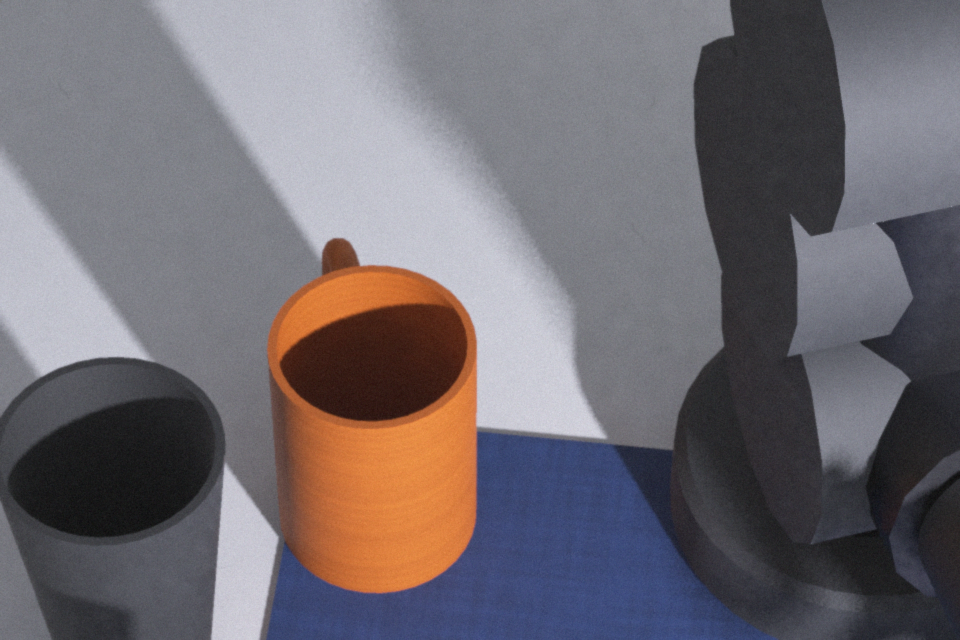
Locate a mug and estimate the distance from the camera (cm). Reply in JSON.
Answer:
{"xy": [377, 473], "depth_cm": 105.2}

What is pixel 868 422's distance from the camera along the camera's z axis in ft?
3.242

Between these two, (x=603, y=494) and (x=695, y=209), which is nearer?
(x=603, y=494)

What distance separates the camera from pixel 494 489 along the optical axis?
1.131m

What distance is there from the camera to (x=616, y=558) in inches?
43.83

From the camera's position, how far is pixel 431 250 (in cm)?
120.0

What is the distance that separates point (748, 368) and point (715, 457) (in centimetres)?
5.6

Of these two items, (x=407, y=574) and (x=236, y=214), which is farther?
(x=236, y=214)

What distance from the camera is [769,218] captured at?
37.73 inches

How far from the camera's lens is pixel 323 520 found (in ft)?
3.542

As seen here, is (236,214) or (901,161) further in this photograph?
(236,214)

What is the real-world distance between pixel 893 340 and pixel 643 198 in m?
0.251

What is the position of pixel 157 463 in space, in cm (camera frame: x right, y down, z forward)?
(-10.3, 4.6, 106.1)

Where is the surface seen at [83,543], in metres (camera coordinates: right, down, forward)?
(-0.118, 0.066, 0.989)

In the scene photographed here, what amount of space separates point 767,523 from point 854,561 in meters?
0.031

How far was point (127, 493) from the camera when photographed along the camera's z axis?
3.523 feet

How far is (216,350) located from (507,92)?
6.35 inches

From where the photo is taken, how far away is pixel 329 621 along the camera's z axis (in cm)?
109.7
